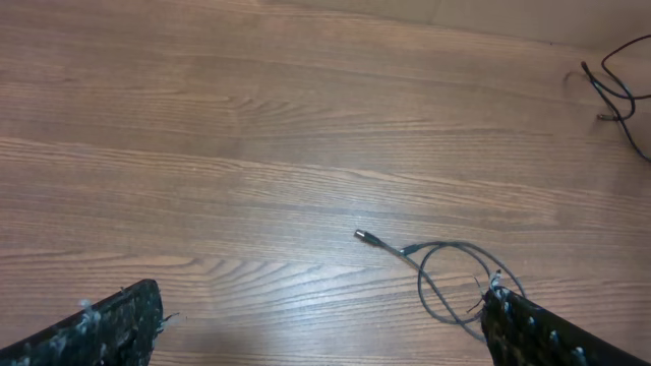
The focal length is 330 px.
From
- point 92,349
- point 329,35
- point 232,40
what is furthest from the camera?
point 329,35

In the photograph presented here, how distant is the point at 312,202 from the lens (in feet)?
1.739

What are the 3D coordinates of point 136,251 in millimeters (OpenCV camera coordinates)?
(-269, 96, 464)

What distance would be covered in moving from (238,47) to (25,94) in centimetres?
35.2

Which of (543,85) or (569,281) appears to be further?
(543,85)

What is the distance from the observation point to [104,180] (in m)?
0.495

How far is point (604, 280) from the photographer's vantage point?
0.554 meters

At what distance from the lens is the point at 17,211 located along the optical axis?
460 mm

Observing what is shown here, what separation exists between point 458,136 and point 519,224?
7.41 inches

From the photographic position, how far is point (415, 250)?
0.525 metres

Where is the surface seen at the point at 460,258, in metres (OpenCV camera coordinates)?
(0.215, 0.121, 0.531)

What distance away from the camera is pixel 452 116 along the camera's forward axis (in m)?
0.639

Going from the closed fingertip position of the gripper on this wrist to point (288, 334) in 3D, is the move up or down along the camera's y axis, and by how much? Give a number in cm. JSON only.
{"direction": "down", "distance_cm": 17.4}

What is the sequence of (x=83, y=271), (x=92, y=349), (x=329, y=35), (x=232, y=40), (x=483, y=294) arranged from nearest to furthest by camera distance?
(x=92, y=349), (x=83, y=271), (x=483, y=294), (x=232, y=40), (x=329, y=35)

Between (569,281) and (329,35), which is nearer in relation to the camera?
(569,281)

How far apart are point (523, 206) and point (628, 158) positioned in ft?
0.953

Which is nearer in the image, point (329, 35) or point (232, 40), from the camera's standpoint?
point (232, 40)

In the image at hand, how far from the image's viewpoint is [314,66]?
2.086 ft

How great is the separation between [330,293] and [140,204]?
12.19 inches

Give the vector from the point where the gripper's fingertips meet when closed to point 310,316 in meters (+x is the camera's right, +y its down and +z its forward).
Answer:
(-0.022, 0.154, 0.371)

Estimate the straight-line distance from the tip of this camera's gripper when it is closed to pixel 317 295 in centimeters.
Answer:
40.4

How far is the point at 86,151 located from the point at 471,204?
0.632m

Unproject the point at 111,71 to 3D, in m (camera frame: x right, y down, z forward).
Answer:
(-0.374, -0.194, 0.568)

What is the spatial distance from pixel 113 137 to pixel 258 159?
232 millimetres

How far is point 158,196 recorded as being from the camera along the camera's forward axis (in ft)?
1.631

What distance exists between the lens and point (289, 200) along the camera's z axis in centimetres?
52.6

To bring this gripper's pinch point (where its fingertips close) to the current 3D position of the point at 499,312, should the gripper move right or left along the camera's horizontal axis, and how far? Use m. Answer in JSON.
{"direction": "right", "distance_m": 0.047}
